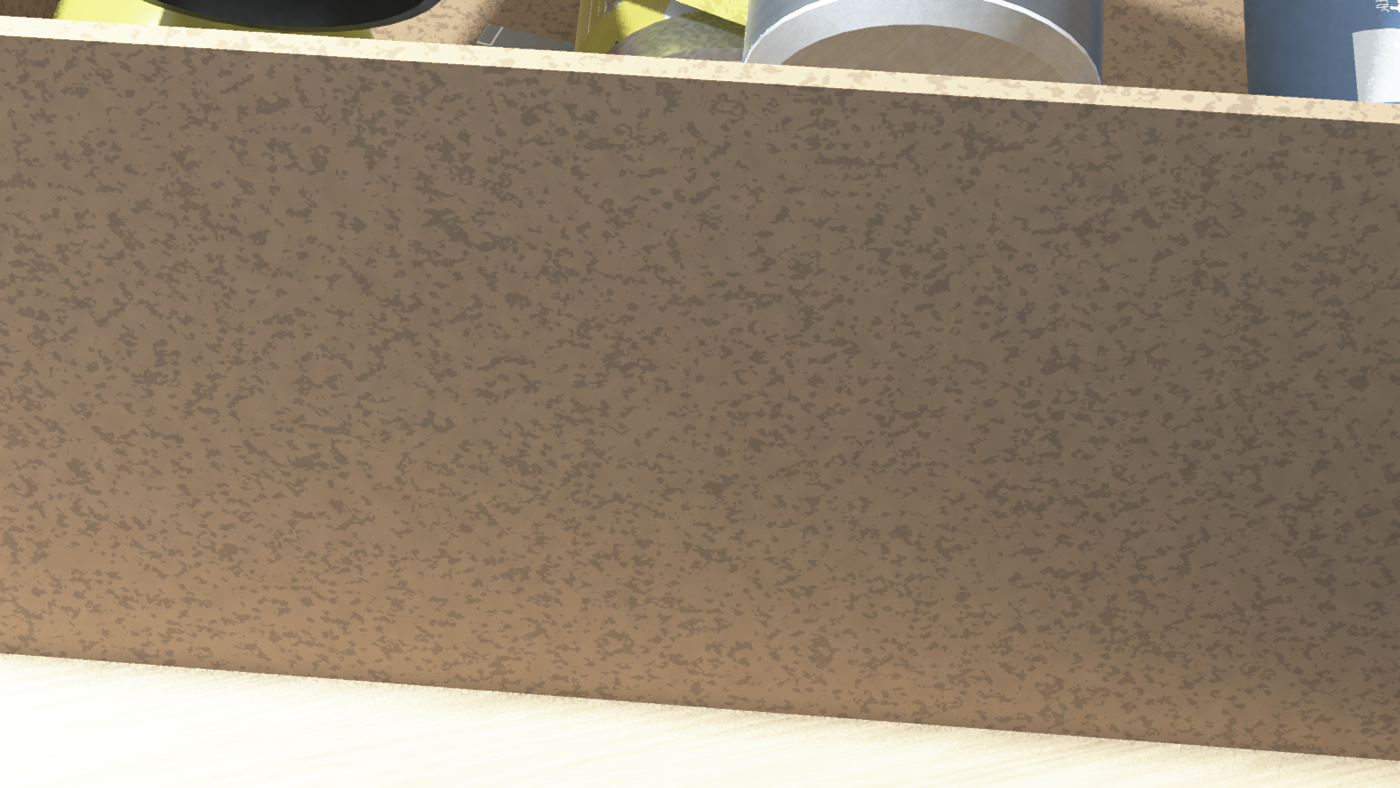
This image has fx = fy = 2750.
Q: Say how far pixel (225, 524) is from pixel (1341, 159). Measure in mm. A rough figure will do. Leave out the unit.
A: 229
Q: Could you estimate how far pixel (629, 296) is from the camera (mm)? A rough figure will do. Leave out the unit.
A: 487
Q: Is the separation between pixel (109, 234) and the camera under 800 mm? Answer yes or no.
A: Yes
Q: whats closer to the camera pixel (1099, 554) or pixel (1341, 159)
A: pixel (1341, 159)
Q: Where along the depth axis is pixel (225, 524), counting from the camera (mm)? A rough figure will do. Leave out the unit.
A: 544
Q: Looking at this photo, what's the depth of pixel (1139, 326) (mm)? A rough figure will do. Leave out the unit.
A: 481
